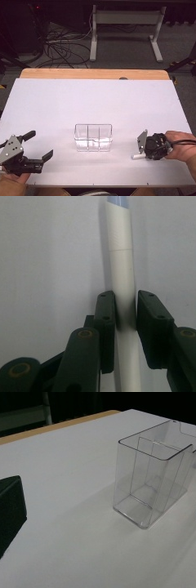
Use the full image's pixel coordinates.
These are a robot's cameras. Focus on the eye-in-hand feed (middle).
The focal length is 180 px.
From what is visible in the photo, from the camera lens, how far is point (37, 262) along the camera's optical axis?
104 millimetres

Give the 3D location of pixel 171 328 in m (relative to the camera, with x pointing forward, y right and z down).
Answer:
(0.068, 0.029, 0.014)

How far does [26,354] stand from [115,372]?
0.058m

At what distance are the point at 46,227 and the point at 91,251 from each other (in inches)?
1.11

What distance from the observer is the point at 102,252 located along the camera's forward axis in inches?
4.12

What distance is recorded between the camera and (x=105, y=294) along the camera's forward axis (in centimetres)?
9.1

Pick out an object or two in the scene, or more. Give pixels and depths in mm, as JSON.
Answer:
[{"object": "white marker", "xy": [123, 290], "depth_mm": 88}]

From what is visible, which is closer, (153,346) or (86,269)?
(153,346)

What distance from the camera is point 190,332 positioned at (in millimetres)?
65

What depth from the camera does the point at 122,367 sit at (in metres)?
0.098

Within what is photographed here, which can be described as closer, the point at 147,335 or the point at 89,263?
the point at 147,335

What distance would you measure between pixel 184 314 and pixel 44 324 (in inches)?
3.60

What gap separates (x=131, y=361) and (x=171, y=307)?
45 mm

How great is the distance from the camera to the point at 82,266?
0.106 metres

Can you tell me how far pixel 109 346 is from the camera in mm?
69

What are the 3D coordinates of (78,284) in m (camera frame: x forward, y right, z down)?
(0.108, -0.011, -0.006)

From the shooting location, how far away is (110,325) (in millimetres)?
67
